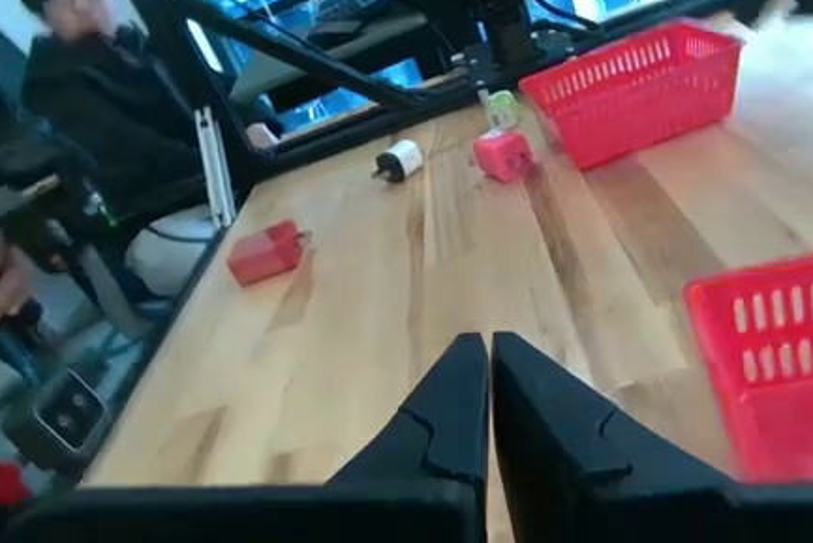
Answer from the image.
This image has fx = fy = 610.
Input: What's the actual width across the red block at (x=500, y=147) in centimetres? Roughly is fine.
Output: 5 cm.
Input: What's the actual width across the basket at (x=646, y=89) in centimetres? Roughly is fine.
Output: 15 cm.
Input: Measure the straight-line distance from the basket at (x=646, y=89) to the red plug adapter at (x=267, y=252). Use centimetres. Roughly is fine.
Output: 33 cm.
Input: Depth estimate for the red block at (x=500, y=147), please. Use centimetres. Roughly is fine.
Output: 50 cm.
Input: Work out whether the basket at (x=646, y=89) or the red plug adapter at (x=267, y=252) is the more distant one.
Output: The red plug adapter.
